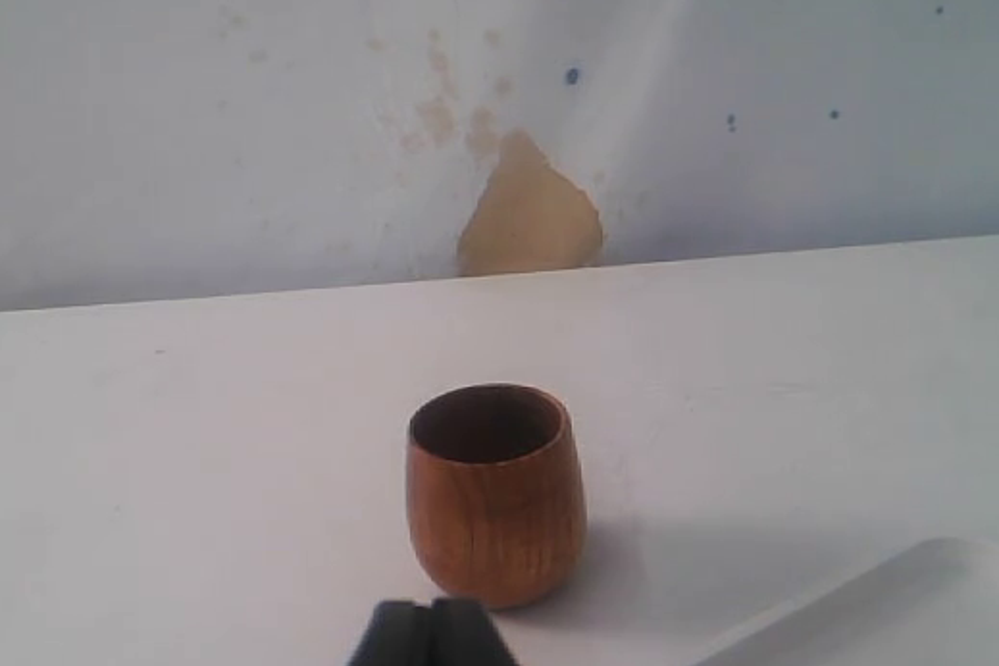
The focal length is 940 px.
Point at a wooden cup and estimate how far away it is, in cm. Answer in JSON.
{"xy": [495, 489], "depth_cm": 35.9}
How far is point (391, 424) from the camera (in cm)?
54.5
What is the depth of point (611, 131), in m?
0.670
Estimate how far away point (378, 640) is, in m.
0.101
